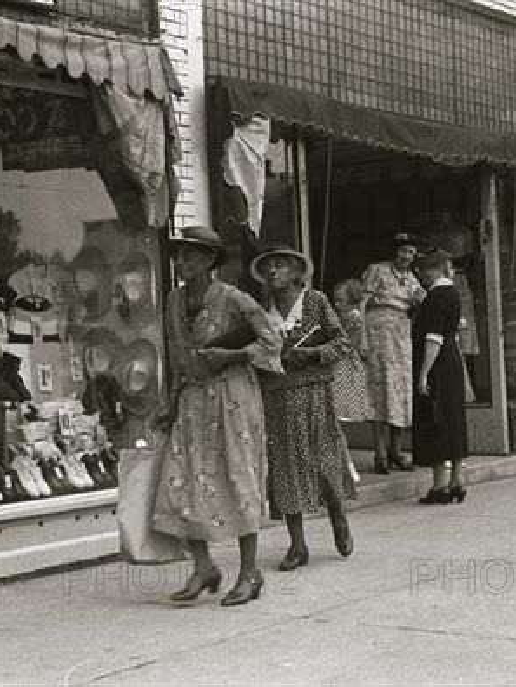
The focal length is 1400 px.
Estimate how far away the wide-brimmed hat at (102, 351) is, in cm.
902.3
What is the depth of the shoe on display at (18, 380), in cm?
853.9
